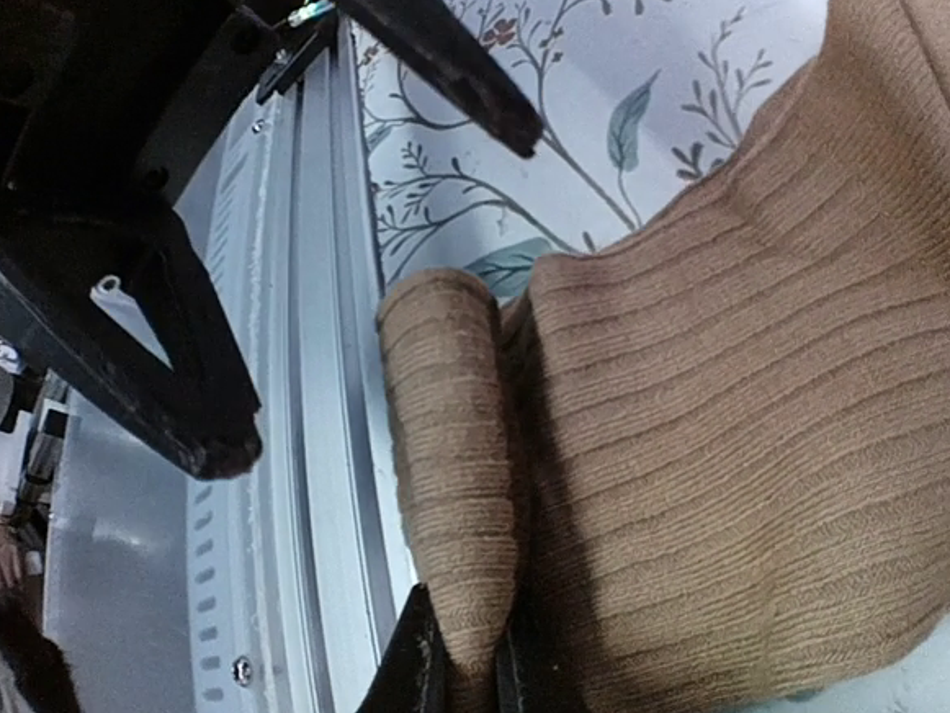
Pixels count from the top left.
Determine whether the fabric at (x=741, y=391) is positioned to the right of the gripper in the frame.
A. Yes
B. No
A.
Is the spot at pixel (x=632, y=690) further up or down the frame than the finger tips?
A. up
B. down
B.
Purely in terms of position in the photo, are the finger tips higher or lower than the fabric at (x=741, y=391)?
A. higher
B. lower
B.
